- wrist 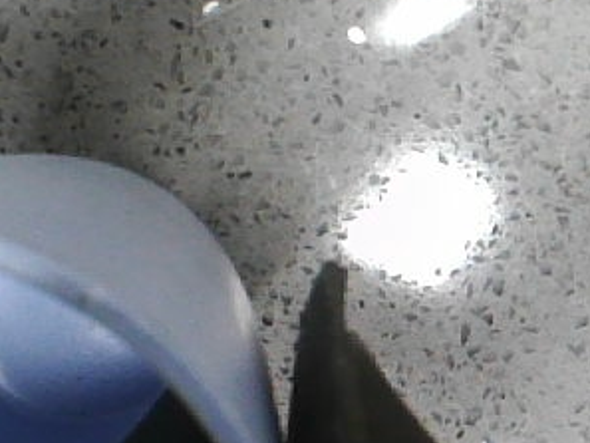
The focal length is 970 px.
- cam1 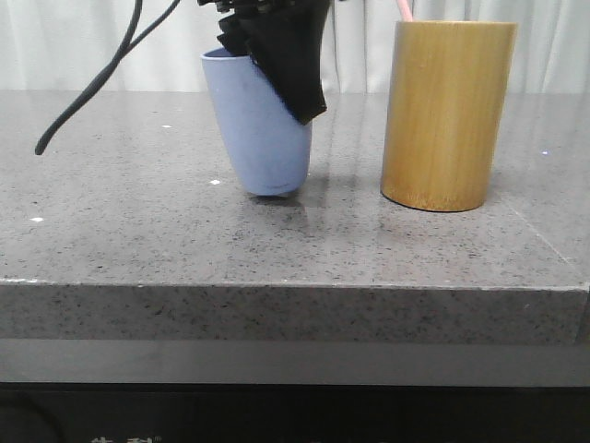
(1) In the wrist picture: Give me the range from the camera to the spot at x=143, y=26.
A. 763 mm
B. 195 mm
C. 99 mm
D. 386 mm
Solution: B
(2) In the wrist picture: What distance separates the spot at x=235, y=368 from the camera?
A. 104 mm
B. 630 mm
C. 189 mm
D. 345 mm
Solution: A
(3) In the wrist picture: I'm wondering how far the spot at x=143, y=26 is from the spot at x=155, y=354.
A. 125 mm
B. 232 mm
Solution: A
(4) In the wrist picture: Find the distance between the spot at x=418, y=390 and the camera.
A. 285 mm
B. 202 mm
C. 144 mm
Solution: B
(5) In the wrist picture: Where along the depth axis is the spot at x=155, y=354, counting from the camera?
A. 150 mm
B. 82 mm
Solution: B
